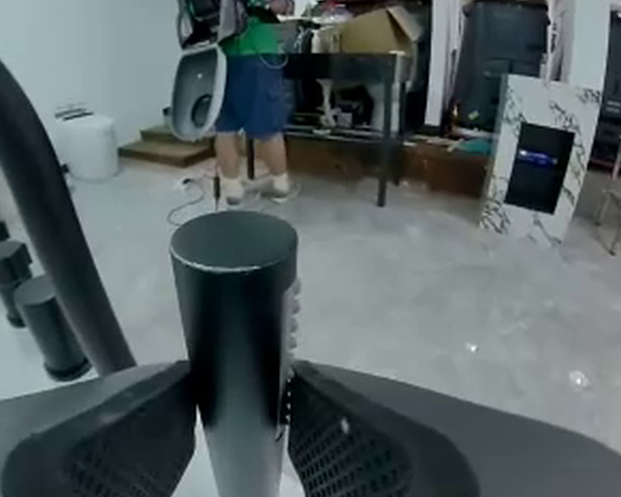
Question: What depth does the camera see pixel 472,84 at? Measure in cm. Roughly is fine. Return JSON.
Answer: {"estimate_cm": 200}

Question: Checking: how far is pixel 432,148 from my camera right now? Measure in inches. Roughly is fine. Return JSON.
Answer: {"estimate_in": 83}

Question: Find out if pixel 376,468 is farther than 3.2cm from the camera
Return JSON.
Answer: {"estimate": true}

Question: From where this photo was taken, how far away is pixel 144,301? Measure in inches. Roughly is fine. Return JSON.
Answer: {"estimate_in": 45}

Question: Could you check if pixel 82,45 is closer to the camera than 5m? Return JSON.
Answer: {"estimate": true}

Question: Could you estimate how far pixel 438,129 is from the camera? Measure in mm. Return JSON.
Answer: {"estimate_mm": 2249}

